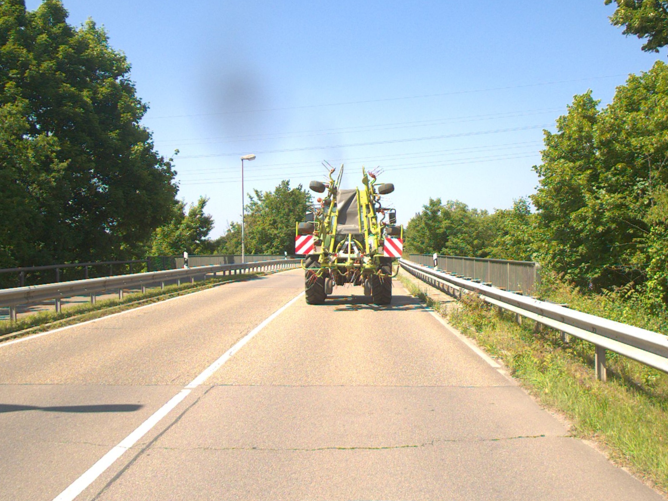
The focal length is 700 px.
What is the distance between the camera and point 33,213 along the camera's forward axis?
24132mm

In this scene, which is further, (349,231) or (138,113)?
(138,113)

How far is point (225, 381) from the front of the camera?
7.62 m

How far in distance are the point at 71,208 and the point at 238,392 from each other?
2421cm

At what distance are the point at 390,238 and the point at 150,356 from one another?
7657 mm

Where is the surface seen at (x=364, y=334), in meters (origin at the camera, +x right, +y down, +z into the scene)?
(0.52, 1.35, 11.68)

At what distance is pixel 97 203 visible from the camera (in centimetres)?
3044

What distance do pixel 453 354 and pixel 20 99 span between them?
2091 centimetres

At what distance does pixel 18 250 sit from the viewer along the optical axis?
87.1ft

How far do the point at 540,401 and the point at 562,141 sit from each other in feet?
42.7

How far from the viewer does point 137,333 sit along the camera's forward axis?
1183 centimetres

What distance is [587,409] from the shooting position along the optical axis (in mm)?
5915

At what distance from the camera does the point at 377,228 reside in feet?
54.4

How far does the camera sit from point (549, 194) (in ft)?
58.0

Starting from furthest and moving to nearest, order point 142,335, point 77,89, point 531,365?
point 77,89 > point 142,335 > point 531,365

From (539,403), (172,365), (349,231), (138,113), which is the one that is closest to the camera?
(539,403)

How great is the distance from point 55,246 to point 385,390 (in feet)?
73.8

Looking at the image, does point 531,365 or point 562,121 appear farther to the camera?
point 562,121

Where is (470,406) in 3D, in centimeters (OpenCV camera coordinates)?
(128, 139, 649)

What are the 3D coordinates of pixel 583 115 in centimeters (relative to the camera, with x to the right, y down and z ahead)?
(658, -339, 1805)

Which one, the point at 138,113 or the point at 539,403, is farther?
the point at 138,113

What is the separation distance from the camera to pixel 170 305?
1758 centimetres

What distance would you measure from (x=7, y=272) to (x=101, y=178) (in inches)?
355
